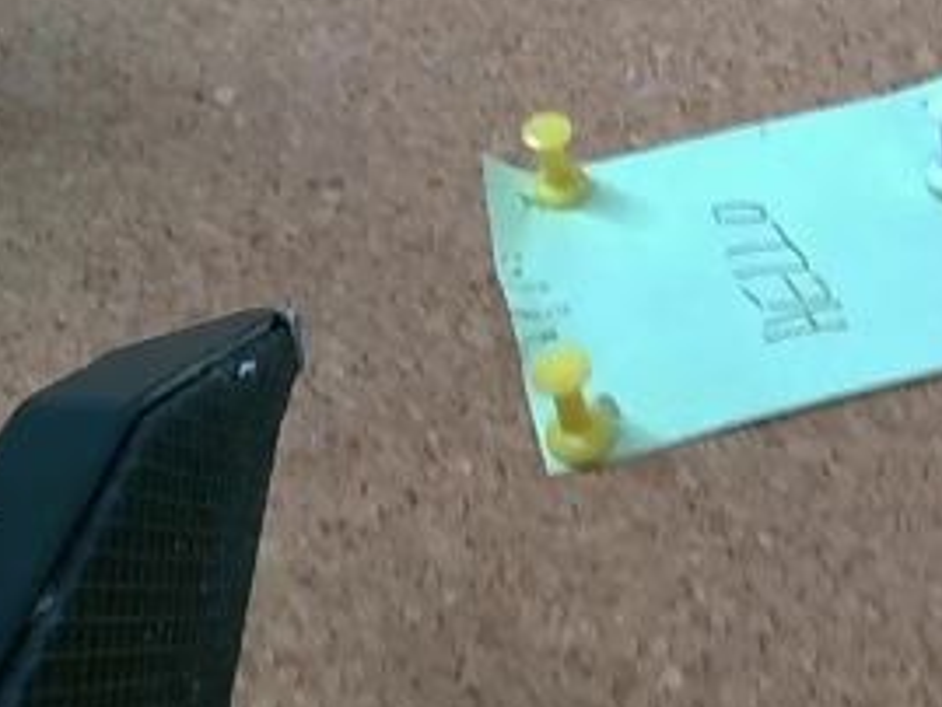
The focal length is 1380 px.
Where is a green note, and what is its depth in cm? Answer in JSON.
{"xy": [754, 274], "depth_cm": 18.1}
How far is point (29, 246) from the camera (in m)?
0.194
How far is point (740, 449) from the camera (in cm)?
16.2
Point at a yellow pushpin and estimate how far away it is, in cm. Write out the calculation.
Position in the image: (583, 432)
Endpoints: (565, 349), (588, 466)
Span in pixels = sqrt((588 - 565)**2 + (466 - 349)**2) = 119 px
Actual span ~ 1.4 cm
Distance from the camera = focal length * actual span / span in pixels = 1380 * 1.4 / 119 = 16.2 cm
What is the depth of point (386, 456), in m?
0.164
